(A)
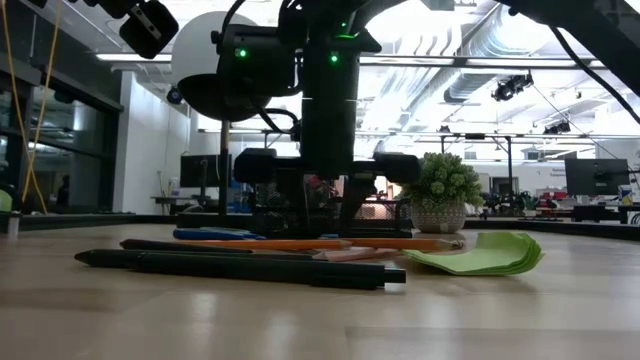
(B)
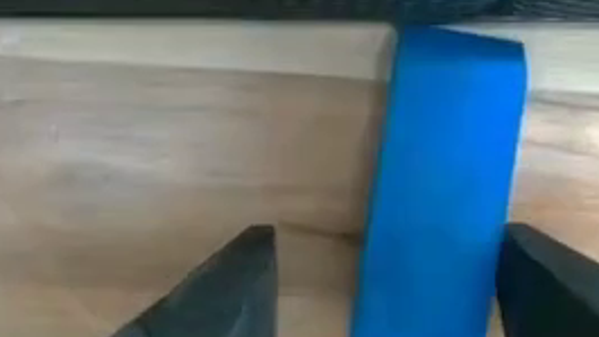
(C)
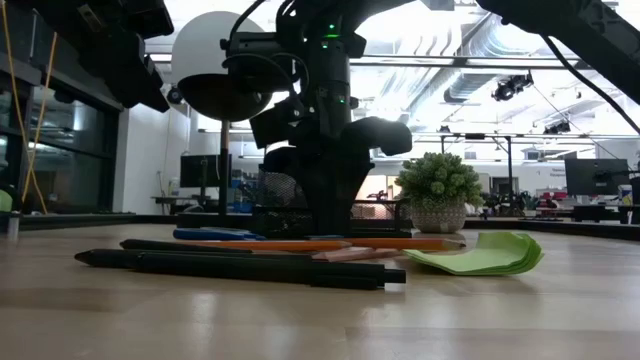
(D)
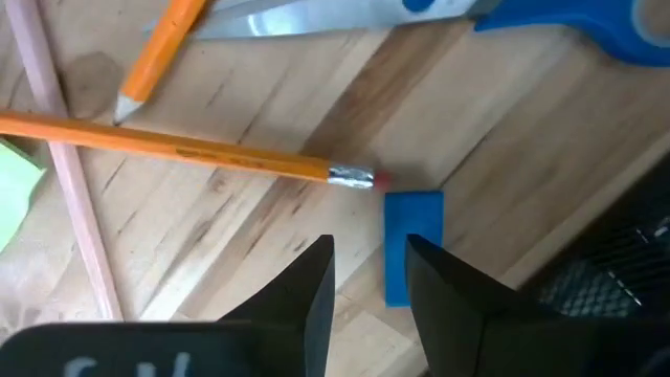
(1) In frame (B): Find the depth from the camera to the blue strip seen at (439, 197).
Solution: about 10.6 cm
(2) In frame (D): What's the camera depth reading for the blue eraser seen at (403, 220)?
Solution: about 11.3 cm
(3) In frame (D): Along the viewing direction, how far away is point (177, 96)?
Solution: about 10.3 cm
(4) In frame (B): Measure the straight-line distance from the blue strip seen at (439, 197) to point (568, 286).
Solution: about 2.8 cm
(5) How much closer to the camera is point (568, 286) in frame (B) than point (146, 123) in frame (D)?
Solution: 2.5 cm
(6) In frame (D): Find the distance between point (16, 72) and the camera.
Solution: about 10.2 cm
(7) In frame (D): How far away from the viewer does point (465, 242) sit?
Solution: about 11.9 cm
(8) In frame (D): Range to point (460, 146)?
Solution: about 10.6 cm
